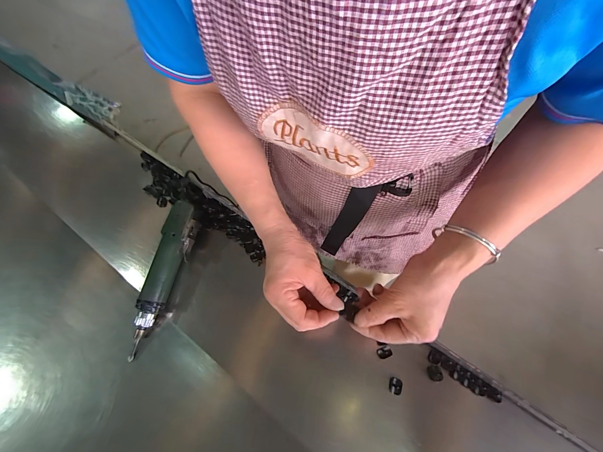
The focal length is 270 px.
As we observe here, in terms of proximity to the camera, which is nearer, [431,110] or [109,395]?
[431,110]

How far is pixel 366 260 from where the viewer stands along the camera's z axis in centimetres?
59.6

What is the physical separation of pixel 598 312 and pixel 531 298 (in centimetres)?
21.4

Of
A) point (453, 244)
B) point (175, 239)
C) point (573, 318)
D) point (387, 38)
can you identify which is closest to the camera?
point (387, 38)

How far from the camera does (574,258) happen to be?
1250mm

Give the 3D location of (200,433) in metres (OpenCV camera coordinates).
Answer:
(-0.699, 1.446, 1.865)

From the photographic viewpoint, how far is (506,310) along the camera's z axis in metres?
1.287

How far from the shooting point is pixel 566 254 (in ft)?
4.172

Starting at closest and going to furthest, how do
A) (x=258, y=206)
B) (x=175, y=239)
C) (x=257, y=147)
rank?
1. (x=258, y=206)
2. (x=257, y=147)
3. (x=175, y=239)

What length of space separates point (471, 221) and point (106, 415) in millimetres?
1919

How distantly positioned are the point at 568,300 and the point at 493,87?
5.081ft

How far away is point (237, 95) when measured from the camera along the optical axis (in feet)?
0.784

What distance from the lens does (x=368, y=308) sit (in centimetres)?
30.0

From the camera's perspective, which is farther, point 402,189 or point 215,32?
point 402,189

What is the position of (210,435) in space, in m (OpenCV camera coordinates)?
(-0.630, 1.461, 1.869)

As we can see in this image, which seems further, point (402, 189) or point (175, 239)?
point (175, 239)

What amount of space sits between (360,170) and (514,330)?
4.731 feet

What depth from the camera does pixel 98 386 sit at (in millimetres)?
1413

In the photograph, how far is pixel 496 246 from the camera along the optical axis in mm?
266

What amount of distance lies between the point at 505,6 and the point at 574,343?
5.042 ft

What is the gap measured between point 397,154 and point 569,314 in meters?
1.507

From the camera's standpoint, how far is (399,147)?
0.208 meters

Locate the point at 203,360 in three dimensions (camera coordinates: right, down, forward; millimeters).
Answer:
(-713, 977, 1943)
